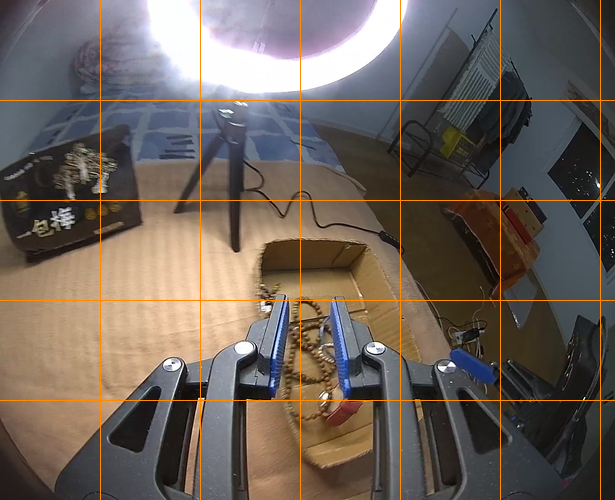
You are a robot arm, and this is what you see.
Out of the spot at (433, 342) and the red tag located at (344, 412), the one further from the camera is the spot at (433, 342).
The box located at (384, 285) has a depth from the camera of 320mm.
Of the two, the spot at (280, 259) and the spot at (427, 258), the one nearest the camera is the spot at (280, 259).
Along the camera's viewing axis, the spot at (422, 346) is 346mm out.
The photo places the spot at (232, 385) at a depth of 60mm.
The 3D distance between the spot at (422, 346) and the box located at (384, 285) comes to 149mm.
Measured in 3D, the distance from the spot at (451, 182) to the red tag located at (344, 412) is 2581mm.
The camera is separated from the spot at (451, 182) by 2135mm.
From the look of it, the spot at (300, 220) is 430mm from the camera.
